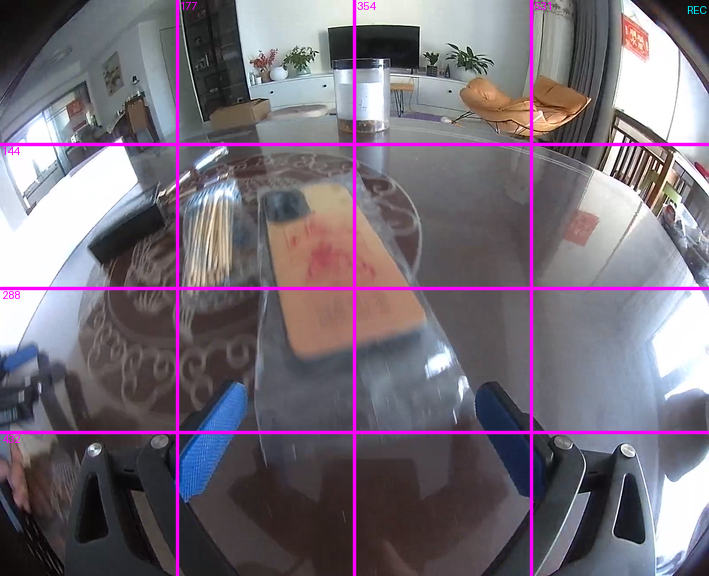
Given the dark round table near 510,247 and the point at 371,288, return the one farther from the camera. the dark round table near 510,247
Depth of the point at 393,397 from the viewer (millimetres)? 127mm
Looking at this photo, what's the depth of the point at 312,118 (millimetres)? 422mm
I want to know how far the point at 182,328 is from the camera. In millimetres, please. 156mm
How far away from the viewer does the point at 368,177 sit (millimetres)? 257mm
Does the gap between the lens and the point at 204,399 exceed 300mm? no
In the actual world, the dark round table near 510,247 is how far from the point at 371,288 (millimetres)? 125mm
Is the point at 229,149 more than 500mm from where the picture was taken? no
